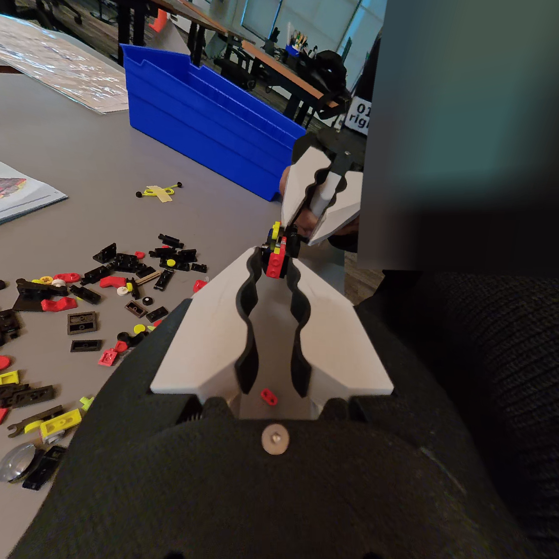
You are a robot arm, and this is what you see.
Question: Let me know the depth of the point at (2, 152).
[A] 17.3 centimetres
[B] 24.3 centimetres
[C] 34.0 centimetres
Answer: [B] 24.3 centimetres

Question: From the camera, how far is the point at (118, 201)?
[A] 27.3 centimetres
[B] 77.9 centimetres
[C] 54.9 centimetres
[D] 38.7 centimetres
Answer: [A] 27.3 centimetres

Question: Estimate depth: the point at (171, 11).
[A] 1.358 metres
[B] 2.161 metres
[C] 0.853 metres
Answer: [B] 2.161 metres

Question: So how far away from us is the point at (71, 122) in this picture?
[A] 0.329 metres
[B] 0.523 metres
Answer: [A] 0.329 metres

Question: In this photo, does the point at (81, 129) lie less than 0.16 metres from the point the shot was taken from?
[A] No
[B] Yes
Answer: [A] No

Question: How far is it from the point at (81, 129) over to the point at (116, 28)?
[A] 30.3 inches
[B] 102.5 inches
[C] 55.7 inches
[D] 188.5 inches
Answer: [D] 188.5 inches

